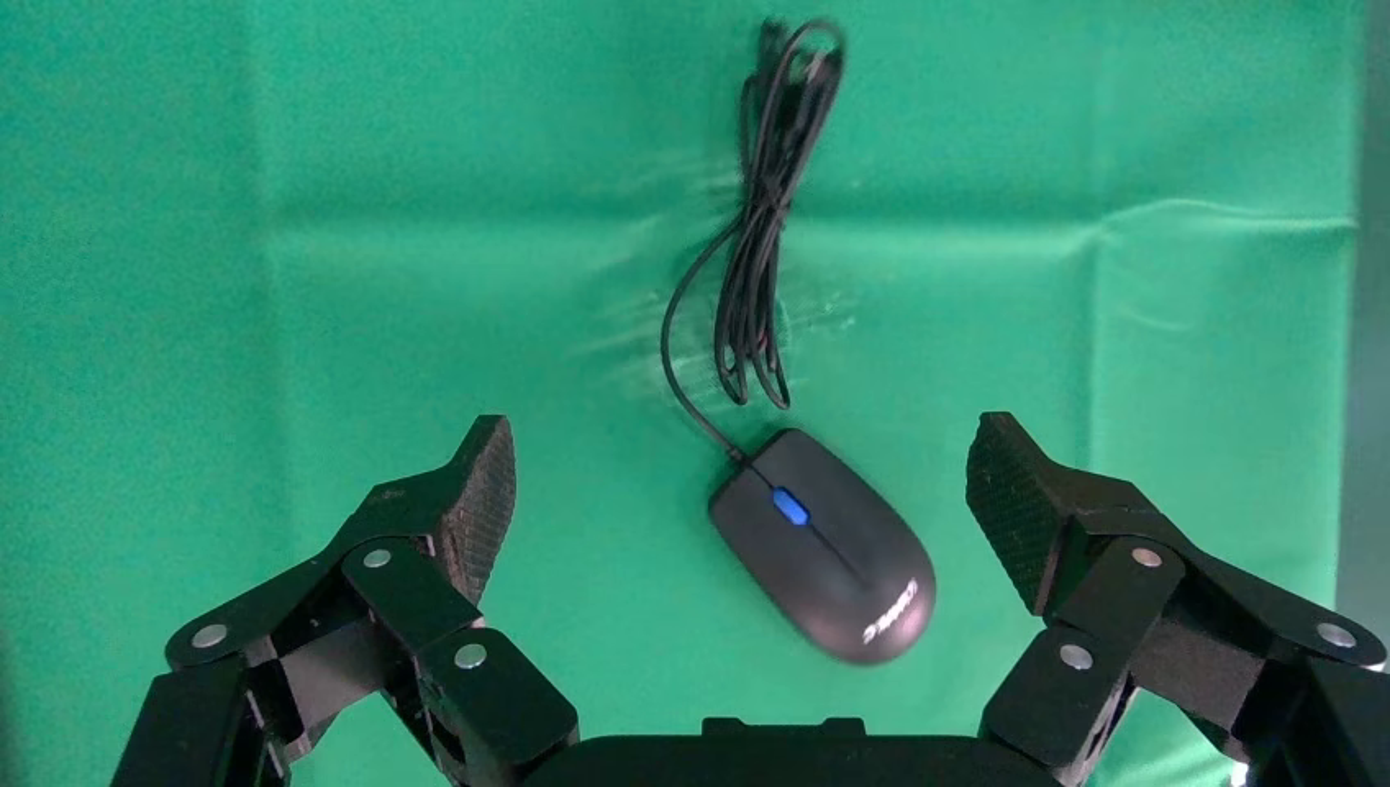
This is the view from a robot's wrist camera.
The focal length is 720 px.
Operator: How wide is the mouse @ (826, 548) from the gripper's point of view? Give it in meters. Tell me briefly.
Robot: Close to 0.062 m.
Operator: From end to end, how long is the mouse @ (826, 548)? Give it in meters. Tell me briefly.
Robot: I make the mouse @ (826, 548) about 0.106 m.
